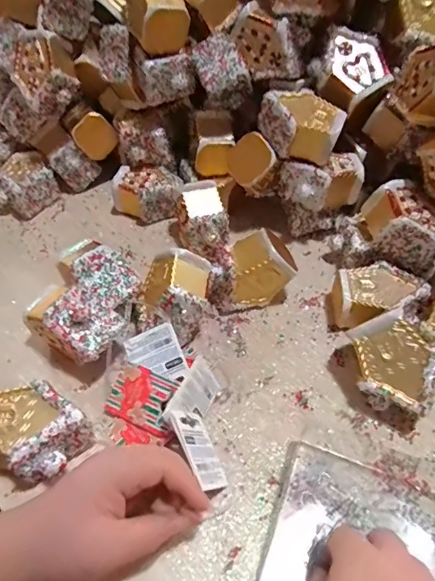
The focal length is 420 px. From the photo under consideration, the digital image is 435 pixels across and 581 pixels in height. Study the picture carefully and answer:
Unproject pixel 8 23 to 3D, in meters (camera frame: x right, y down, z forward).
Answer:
(-0.247, -0.315, 0.501)

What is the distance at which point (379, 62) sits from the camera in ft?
1.389

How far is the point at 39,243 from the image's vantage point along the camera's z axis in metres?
0.498

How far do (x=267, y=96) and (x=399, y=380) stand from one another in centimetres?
29.9

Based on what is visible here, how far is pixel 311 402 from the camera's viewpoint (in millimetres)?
365

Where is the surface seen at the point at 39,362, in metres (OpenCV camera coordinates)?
(-0.166, 0.067, 0.395)

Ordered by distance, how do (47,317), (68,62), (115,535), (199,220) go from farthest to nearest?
(68,62) > (199,220) > (47,317) > (115,535)

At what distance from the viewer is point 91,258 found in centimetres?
38.4

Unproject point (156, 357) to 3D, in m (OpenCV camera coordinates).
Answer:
(-0.052, 0.057, 0.360)

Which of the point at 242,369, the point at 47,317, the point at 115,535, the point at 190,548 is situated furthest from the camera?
the point at 242,369

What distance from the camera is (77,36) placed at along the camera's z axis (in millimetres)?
475

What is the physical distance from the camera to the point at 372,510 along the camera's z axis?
0.305 meters

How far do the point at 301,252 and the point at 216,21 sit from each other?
0.866ft

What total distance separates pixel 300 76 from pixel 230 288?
0.244 meters

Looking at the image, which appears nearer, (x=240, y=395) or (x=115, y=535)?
(x=115, y=535)

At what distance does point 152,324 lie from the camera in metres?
0.368

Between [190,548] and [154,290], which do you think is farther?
[154,290]

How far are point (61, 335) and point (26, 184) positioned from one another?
0.252 metres

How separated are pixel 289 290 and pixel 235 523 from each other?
0.228 meters

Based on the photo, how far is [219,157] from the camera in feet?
1.593

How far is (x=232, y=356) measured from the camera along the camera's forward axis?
0.393 m

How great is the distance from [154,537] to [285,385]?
0.166 m

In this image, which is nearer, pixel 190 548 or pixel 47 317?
pixel 190 548
